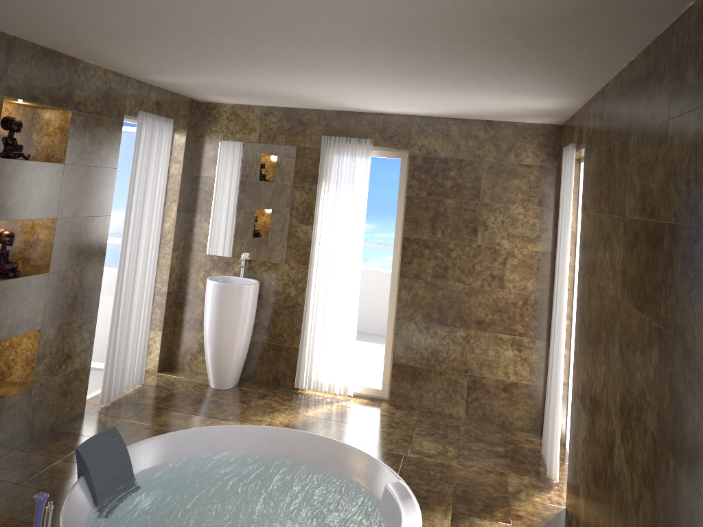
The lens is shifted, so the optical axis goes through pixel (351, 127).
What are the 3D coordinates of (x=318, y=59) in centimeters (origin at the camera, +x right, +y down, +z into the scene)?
(-19, -38, 332)

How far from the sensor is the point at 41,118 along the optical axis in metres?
4.03

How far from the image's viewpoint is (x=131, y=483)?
326 centimetres

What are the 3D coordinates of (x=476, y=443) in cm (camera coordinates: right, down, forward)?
(93, 236, 442)

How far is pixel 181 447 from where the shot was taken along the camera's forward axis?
11.9ft

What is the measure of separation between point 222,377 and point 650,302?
3894 millimetres

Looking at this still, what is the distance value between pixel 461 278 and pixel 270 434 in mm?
2015

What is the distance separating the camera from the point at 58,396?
4039mm

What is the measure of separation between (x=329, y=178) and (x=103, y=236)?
76.1 inches

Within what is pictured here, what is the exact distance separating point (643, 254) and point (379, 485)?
2.14 m

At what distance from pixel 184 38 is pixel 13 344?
2.42 m

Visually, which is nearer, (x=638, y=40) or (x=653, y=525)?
(x=653, y=525)

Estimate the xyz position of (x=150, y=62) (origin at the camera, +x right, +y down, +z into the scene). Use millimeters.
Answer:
(-1325, -425, 3916)

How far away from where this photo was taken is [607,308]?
284cm

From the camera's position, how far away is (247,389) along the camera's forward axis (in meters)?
5.12

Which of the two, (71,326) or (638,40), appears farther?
(71,326)

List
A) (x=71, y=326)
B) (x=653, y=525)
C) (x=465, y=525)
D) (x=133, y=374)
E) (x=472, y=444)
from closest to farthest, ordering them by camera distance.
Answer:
(x=653, y=525), (x=465, y=525), (x=71, y=326), (x=472, y=444), (x=133, y=374)

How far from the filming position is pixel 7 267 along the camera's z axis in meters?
3.58

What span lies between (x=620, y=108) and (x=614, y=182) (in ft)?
1.17

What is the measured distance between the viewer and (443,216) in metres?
5.14

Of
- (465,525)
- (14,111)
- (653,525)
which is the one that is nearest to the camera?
(653,525)

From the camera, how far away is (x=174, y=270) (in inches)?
216

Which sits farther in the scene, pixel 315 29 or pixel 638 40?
pixel 315 29
